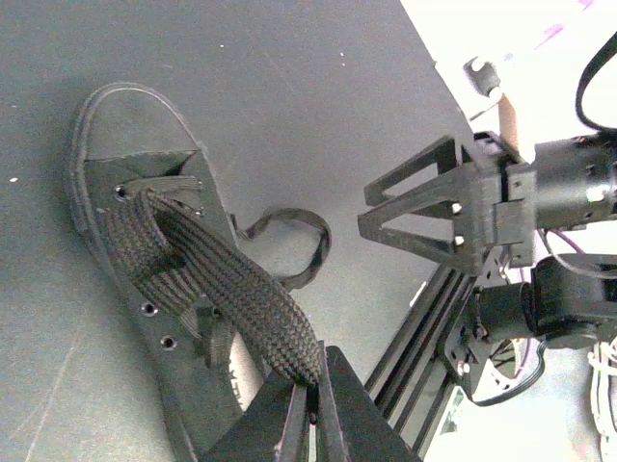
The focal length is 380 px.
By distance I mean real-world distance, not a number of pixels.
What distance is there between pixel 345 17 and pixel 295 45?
11.5 centimetres

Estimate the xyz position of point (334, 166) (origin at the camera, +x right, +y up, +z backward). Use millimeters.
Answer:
(24, 67, -374)

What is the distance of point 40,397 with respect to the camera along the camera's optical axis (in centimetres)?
18.9

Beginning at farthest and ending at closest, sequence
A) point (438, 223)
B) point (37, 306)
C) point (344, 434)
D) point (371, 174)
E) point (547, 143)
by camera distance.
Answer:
point (438, 223), point (371, 174), point (547, 143), point (37, 306), point (344, 434)

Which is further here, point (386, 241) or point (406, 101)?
point (406, 101)

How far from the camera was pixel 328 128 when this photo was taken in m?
0.382

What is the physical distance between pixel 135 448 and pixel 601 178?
305 millimetres

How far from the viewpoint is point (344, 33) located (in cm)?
44.4

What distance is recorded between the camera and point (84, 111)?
0.660ft

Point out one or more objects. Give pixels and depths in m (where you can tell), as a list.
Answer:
- shoe [145,279]: 0.097 m
- black lace [241,298]

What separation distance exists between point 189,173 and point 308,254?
0.133m

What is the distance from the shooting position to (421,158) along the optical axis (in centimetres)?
27.8

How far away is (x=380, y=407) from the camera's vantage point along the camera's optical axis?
1.103 feet

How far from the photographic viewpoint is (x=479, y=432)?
40.8cm

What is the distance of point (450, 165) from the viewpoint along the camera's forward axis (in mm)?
277

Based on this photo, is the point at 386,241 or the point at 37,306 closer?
the point at 37,306

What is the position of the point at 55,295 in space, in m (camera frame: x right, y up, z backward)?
(-0.138, -0.033, -0.204)
